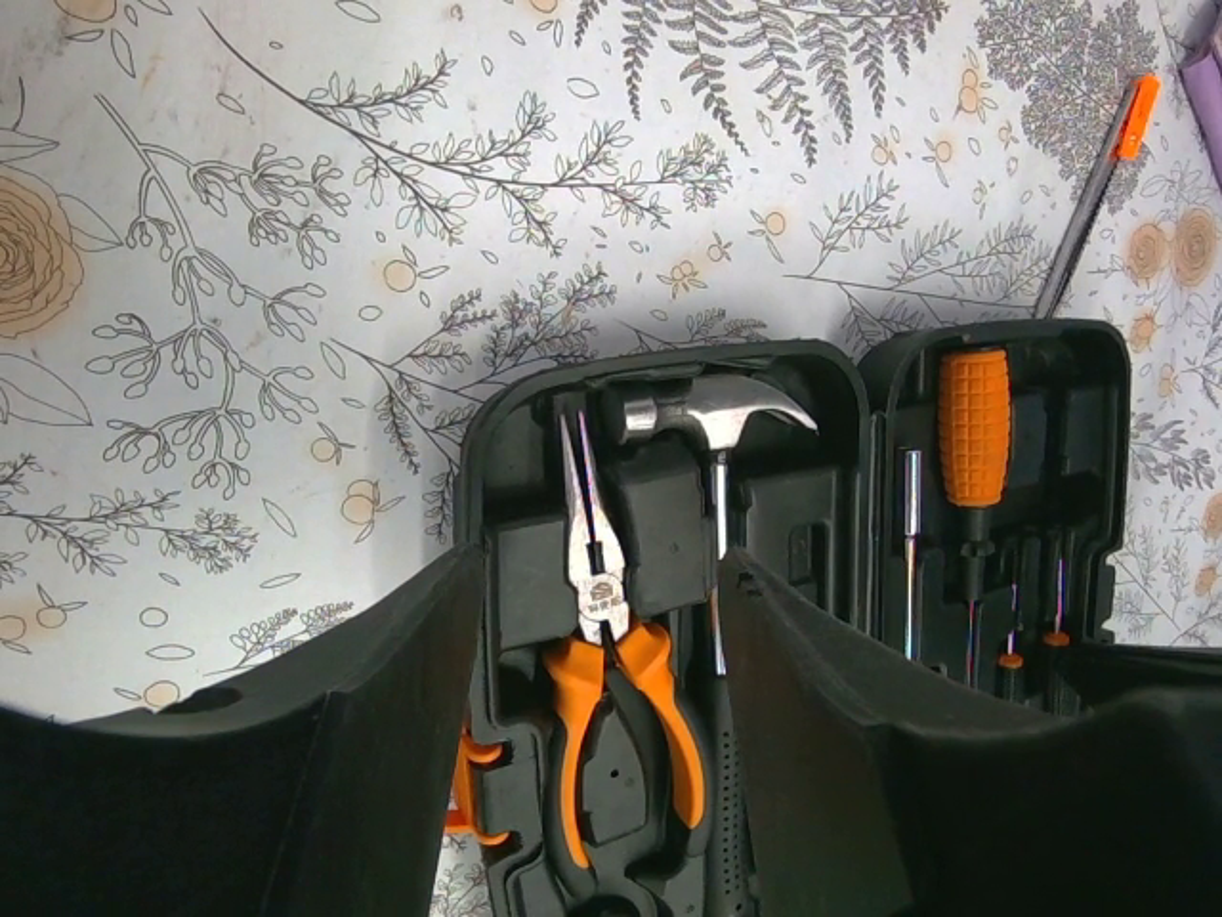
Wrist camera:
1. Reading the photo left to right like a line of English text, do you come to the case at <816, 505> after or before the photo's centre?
after
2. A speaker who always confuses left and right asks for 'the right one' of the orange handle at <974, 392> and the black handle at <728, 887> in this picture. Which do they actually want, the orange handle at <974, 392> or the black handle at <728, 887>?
the black handle
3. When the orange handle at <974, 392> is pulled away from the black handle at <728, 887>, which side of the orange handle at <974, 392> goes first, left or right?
right
